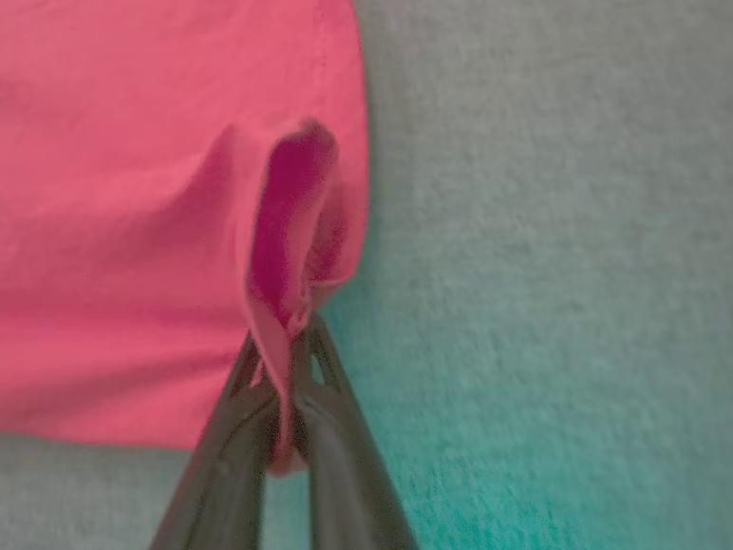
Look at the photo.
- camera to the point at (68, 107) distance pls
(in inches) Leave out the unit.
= 6
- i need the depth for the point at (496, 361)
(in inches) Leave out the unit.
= 4
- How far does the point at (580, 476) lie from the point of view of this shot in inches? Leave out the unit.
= 4
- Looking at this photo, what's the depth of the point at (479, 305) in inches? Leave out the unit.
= 5
